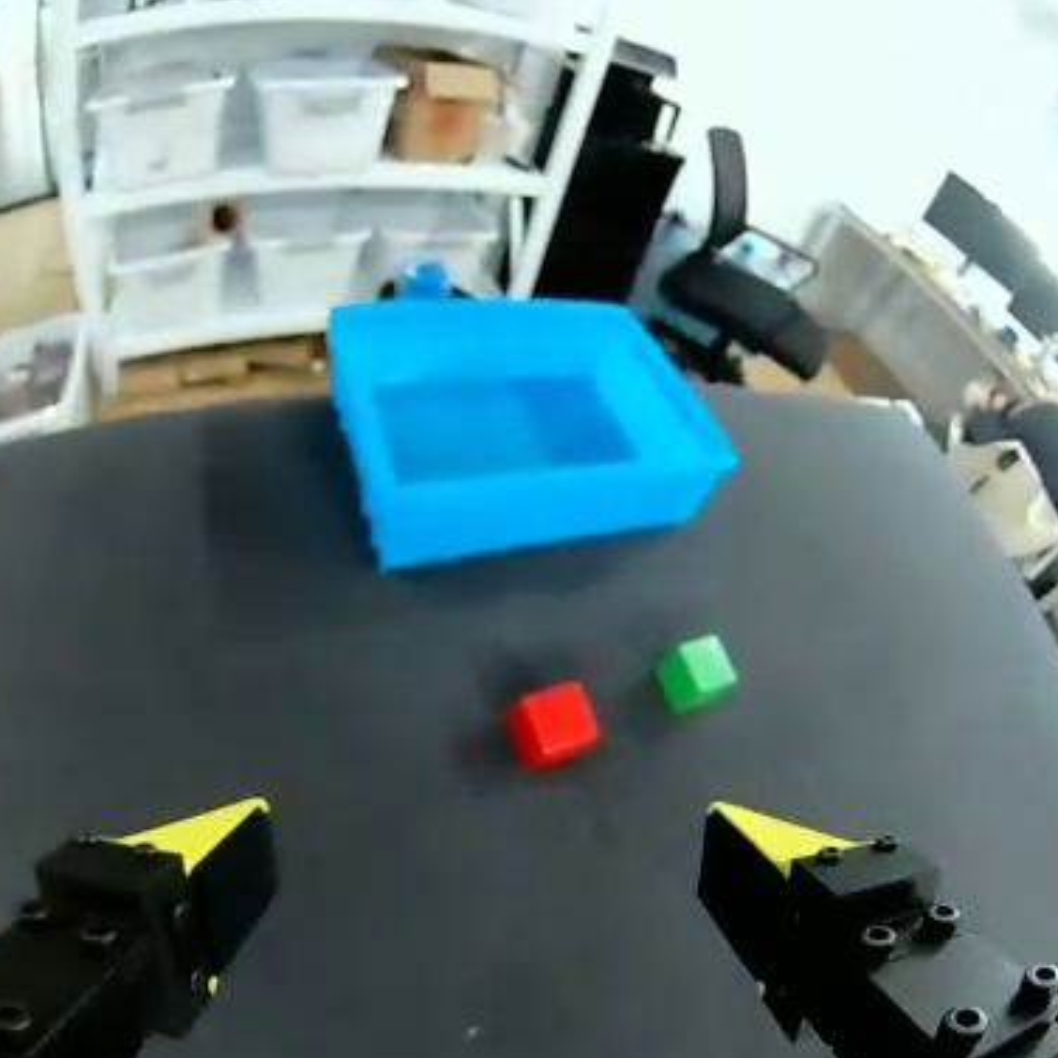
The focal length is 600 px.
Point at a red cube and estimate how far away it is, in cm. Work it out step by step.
Location: (552, 721)
Endpoints: (541, 690), (564, 760)
Span in the image = √((564 - 541)² + (760 - 690)²) = 74 px
True span ≈ 3.5 cm
Depth = focal length · true span / span in the image = 600 · 3.5 / 74 = 28.4 cm
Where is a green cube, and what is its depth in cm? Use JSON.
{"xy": [696, 676], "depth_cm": 30.7}
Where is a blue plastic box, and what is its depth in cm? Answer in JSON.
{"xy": [507, 423], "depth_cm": 41.3}
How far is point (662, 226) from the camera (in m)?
1.637
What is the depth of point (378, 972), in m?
0.220
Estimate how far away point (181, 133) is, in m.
0.790
